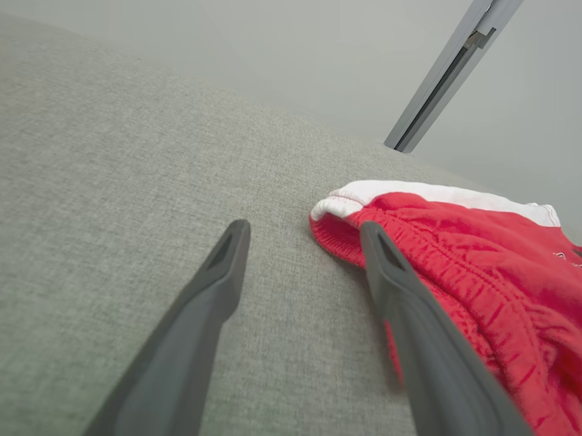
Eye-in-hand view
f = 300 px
The camera's distance to the spot at 71,50 comes out to 0.23 metres.
Relative to the camera, the spot at 460,105 sits at a depth of 0.56 metres.
From the lens, the spot at 469,52 is about 0.50 metres away.
The depth gap between the spot at 16,278 and the farther spot at 63,220 is 0.02 metres.
The depth at the spot at 160,111 is 0.21 metres.
Between the spot at 460,105 and the spot at 484,137, the distance is 0.10 metres.
